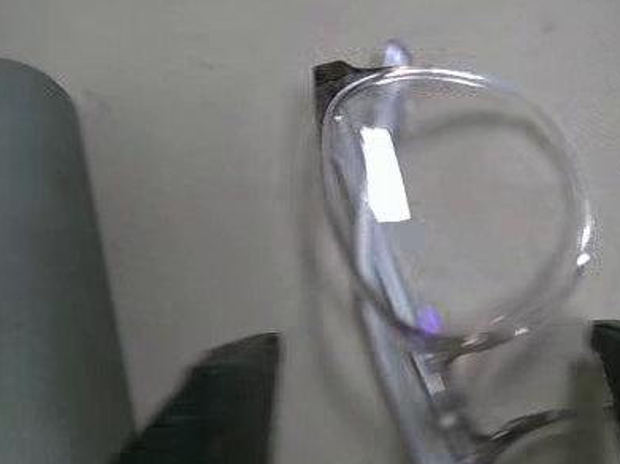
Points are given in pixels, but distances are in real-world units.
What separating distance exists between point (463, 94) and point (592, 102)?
0.02 meters

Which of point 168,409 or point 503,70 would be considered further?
point 503,70

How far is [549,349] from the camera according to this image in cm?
10.2

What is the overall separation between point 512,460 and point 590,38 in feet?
0.26

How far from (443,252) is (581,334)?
0.03 metres

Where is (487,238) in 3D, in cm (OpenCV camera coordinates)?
(3.2, 0.1, 11.1)

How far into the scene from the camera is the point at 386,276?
11.2 centimetres

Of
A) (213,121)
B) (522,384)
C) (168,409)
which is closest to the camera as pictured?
(168,409)

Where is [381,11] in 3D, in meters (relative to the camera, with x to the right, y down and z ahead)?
(0.015, -0.045, 0.129)

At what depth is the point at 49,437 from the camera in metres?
0.10

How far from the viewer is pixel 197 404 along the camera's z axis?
7.7cm

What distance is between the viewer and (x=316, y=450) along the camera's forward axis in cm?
10.7

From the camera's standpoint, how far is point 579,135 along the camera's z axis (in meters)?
0.11

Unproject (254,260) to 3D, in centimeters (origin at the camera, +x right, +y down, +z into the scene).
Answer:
(-1.0, 0.6, 12.1)

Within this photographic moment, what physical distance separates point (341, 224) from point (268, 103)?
3.1 cm

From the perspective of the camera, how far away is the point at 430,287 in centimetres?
11.0

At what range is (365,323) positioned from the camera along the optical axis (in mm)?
111

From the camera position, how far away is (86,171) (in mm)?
132

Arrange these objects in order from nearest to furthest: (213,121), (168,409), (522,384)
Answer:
(168,409), (522,384), (213,121)

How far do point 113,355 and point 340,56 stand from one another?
0.07 m

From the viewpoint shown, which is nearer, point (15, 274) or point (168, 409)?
point (168, 409)

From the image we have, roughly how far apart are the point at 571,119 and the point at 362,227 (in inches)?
1.72

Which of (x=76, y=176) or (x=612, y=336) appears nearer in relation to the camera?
(x=612, y=336)
